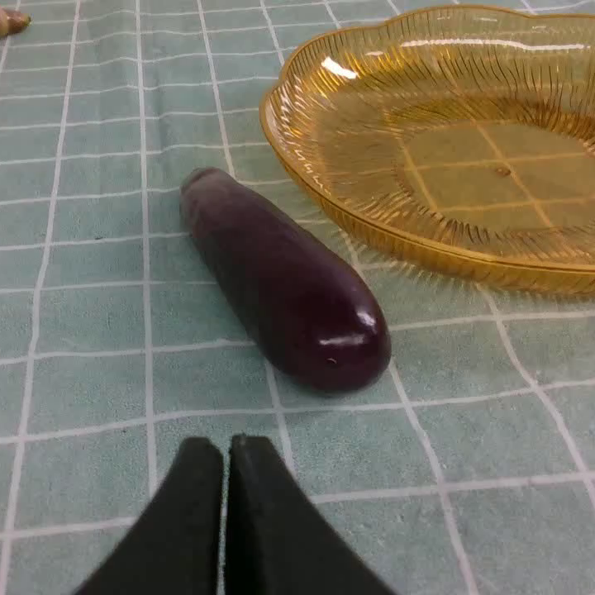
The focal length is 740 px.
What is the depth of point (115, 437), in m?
0.27
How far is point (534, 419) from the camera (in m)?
0.27
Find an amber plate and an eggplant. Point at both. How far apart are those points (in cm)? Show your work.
Amber plate: pixel (505, 141), depth ≈ 39.5 cm
Eggplant: pixel (299, 296), depth ≈ 25.8 cm
Offset across the image ≈ 15.0 cm
Depth offset = 39.5 - 25.8 = 13.7 cm
Total distance = √(offset across the image² + depth offset²) = √(15.0² + 13.7²) = 20.3 cm
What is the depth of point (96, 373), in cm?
29.2
